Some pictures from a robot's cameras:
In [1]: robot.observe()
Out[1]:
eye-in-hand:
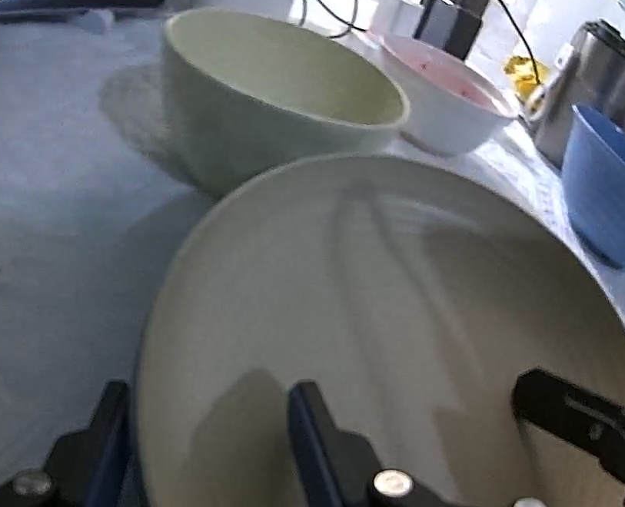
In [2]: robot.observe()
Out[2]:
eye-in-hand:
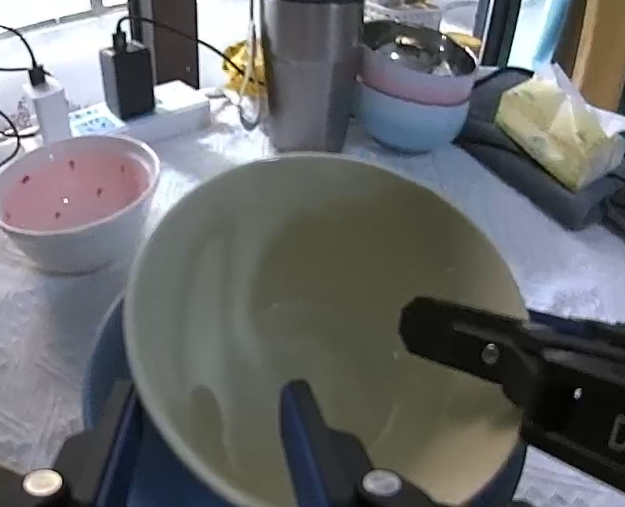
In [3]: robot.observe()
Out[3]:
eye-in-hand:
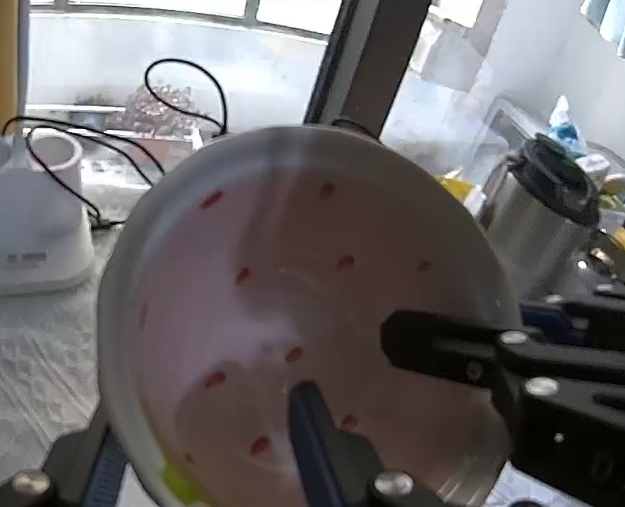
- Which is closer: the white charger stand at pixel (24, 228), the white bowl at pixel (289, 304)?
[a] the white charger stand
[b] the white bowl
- [b]
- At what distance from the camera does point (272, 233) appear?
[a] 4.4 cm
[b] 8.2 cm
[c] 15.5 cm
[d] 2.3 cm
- [c]
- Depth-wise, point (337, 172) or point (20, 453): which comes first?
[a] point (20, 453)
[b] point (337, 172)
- [b]
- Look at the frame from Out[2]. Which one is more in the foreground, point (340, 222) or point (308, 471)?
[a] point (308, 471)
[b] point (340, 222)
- [a]
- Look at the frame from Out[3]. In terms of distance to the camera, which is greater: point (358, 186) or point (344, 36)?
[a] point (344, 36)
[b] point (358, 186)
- [a]
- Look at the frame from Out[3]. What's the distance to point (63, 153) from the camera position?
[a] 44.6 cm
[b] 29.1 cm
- [b]
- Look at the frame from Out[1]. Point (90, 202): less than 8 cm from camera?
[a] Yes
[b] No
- [b]
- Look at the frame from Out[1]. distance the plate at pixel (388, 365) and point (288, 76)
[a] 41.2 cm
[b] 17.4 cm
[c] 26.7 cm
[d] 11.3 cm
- [b]
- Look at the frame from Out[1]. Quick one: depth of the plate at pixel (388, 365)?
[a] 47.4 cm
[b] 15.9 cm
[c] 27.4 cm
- [b]
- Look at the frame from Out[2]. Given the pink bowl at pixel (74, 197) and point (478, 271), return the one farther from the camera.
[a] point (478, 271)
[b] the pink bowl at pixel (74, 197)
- [b]
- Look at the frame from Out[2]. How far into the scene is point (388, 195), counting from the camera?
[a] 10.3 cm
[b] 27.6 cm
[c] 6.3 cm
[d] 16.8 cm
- [d]
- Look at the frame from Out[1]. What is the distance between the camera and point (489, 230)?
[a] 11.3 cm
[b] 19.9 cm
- [b]
